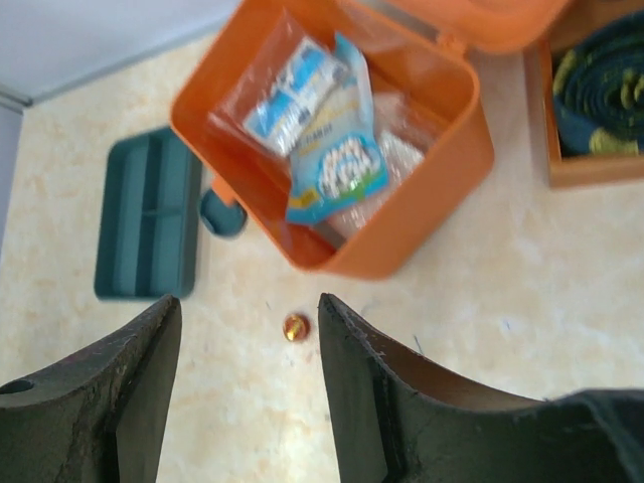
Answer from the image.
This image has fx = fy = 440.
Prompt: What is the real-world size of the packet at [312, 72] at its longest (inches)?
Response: Roughly 4 in.

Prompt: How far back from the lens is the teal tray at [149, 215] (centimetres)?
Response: Roughly 54 cm.

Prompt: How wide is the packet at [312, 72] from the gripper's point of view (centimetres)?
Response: Roughly 5 cm.

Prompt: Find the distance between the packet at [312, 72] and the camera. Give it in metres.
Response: Roughly 0.39 m.

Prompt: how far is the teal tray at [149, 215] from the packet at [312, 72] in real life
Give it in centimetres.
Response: Roughly 27 cm.

